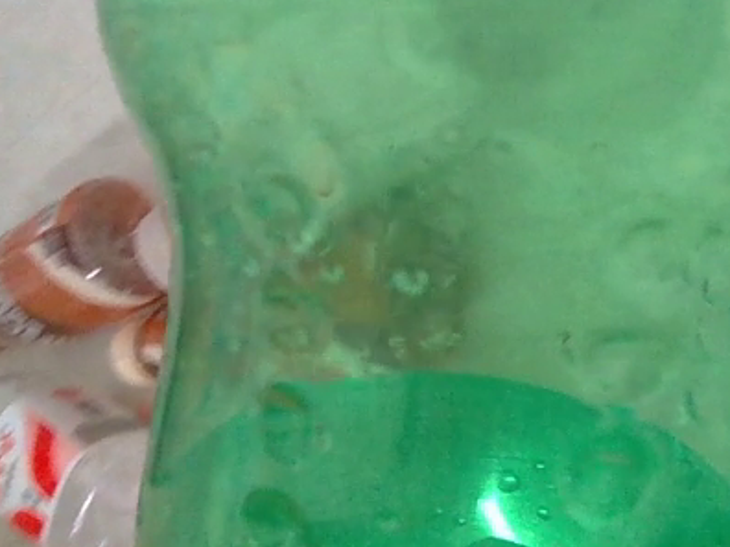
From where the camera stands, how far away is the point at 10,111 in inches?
16.21

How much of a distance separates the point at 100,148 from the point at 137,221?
86 millimetres

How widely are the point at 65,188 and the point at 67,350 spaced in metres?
0.085

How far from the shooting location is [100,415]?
33.5 cm

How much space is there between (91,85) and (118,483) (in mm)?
199

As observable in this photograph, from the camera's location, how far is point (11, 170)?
0.412 meters

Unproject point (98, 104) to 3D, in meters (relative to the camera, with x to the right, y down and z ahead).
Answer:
(-0.133, -0.085, 0.380)

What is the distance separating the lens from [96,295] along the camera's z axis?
305 mm

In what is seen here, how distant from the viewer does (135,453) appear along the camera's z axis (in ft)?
1.073

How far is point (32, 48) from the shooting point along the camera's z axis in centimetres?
40.3

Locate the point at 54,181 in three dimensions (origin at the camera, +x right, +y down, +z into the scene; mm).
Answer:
(-162, -48, 396)

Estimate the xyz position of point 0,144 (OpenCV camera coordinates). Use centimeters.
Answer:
(-19.9, -7.0, 41.6)

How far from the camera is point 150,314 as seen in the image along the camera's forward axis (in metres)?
0.318

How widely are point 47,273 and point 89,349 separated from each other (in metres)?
0.072

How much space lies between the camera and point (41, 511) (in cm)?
31.3

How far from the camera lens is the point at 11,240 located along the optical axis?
0.322m
